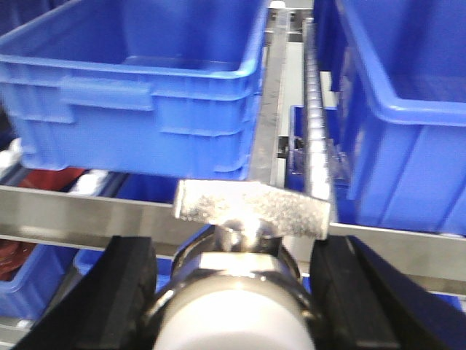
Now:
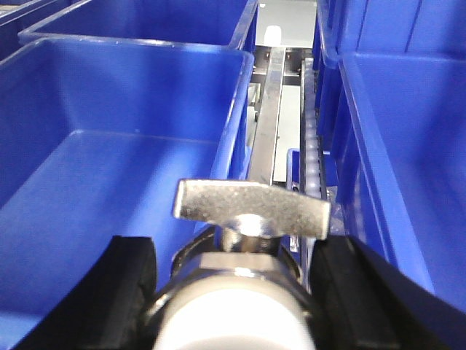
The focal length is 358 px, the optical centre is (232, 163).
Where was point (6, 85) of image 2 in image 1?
[89, 5]
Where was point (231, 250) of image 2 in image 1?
moved
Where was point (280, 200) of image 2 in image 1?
moved
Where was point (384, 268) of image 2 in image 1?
on the gripper
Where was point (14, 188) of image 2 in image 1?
hidden
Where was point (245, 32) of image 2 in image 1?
out of view
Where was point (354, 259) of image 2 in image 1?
on the gripper
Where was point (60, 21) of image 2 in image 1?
out of view
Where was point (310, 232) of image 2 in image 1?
on the gripper
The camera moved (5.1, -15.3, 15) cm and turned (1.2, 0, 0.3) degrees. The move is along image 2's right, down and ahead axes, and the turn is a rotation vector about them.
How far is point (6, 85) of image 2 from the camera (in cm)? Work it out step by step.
Match in image 1: (89, 5)
Lens distortion: small
Corrected for the turn = (89, 5) rotated by (-1.2, 0, -0.3) degrees = (89, 15)
Parallax in x = 89 − 6 = 83 px
Pixels from centre = 89 − 232 = -143 px
Depth = (focal length × move right − pixels from centre × move ahead) / parallax = (358 × 5.1 − (-143) × 15) / 83 = (1825.8 − (-2145)) / 83 = 3970.8 / 83 = 47.8 cm
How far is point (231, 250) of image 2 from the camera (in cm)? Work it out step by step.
Match in image 1: it moved, so can't triangulate
Estimated depth ≈ 10.9 cm
